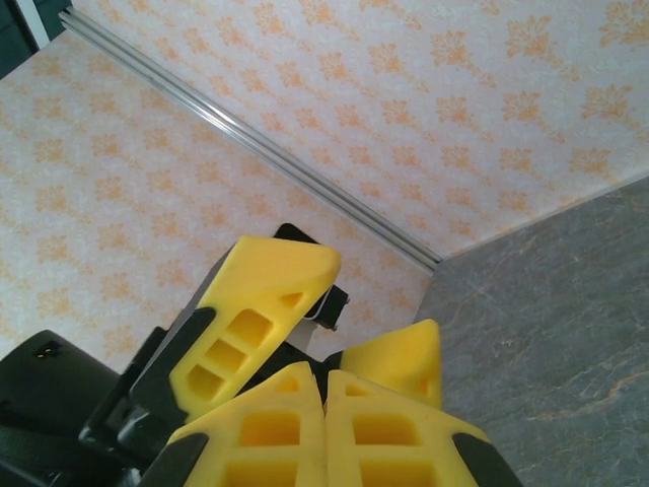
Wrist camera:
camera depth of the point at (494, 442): 45.3 centimetres
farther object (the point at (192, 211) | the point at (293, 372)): The point at (192, 211)
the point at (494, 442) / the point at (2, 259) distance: 78.8 centimetres
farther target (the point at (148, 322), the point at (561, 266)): The point at (148, 322)
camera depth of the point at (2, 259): 65.5 centimetres
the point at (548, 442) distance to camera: 39.4 centimetres
